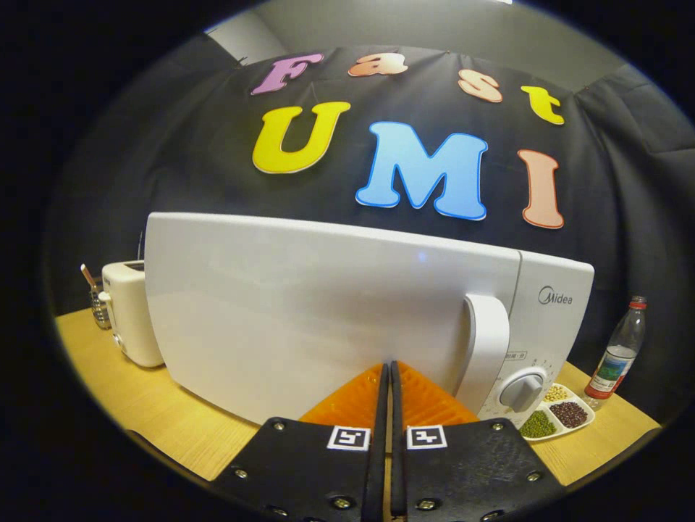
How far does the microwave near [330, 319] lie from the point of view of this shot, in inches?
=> 5.2 in
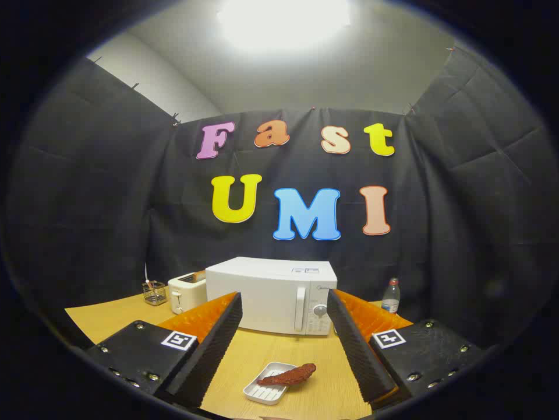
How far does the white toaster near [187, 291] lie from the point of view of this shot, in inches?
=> 21.2 in
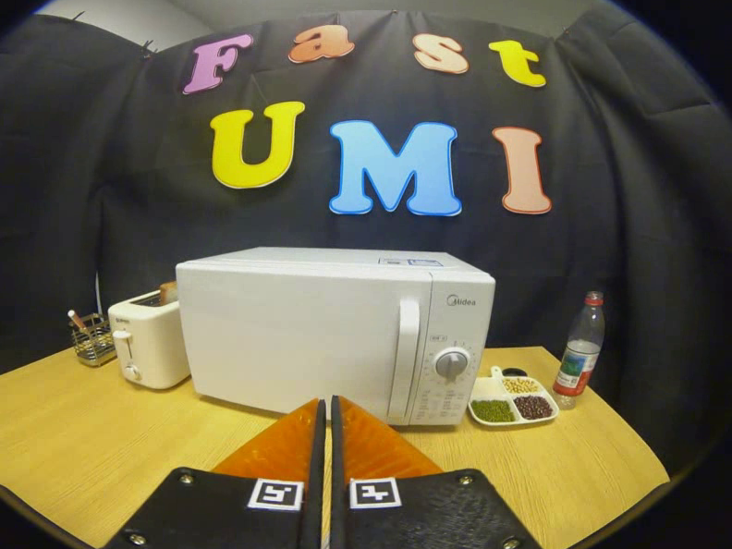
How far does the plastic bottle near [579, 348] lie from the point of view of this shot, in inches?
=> 13.7 in
